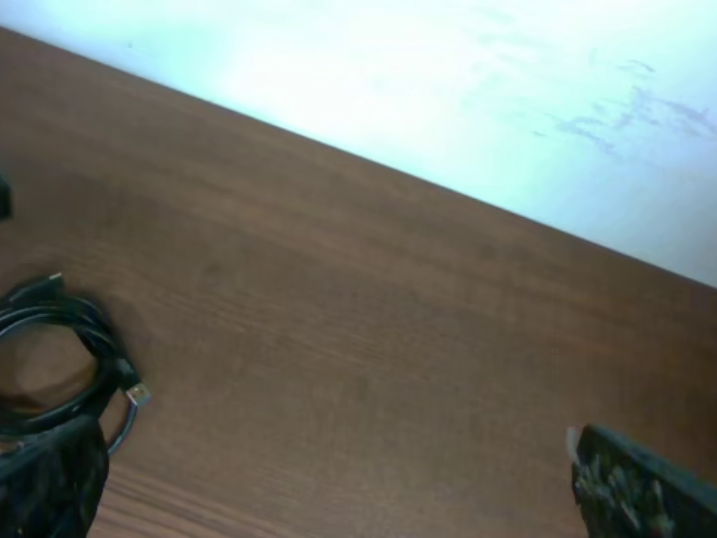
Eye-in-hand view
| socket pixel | not in view |
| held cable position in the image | not in view |
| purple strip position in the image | not visible |
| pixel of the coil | (27,366) |
